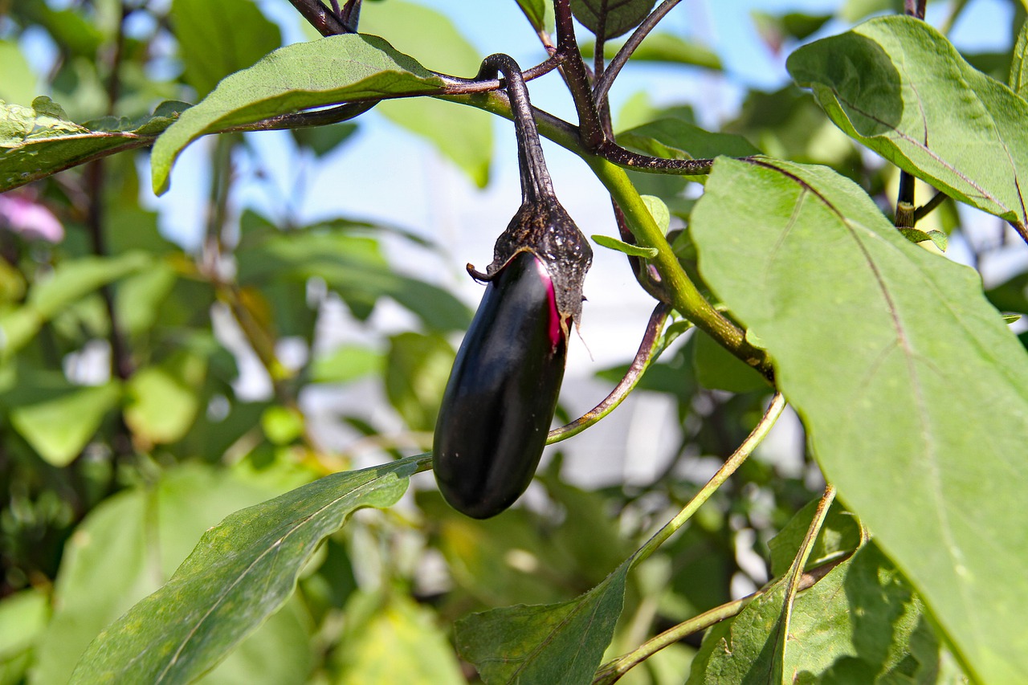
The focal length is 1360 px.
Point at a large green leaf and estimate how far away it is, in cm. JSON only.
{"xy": [295, 90], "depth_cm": 40.8}
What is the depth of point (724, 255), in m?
0.395
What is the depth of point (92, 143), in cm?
49.7
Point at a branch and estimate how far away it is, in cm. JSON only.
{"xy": [715, 479], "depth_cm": 49.6}
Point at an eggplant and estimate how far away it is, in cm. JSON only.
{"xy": [514, 339], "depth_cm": 45.9}
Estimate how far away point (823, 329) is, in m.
0.386
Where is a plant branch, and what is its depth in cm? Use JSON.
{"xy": [674, 270], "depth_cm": 48.9}
